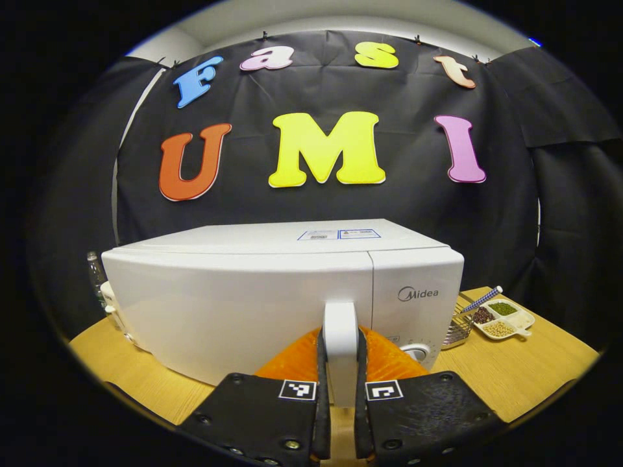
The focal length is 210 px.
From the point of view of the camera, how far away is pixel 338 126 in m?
0.570

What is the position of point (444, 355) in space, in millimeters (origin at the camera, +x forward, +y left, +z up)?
(239, -215, -239)

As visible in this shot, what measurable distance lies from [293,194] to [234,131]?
0.328 metres

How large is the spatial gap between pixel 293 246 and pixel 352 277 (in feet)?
0.213

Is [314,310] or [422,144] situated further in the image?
[422,144]

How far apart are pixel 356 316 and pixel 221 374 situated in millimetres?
188

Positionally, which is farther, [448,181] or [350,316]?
[448,181]

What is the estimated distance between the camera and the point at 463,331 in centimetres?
24.7

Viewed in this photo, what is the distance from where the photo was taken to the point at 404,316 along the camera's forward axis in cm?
12.9

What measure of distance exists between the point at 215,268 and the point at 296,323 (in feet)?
0.251

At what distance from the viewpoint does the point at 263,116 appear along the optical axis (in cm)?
57.2

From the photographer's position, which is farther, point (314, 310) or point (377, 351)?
point (314, 310)

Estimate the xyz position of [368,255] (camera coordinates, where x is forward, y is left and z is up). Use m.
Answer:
(0.136, -0.038, -0.017)

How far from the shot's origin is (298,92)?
1.838 ft

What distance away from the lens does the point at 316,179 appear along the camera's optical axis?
0.582 m

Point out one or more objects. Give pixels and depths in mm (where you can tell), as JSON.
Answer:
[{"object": "table", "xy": [536, 370]}, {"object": "door handle", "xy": [340, 336], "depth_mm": 111}]

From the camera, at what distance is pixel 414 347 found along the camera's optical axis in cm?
13.0

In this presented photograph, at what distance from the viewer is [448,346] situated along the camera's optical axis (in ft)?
0.815
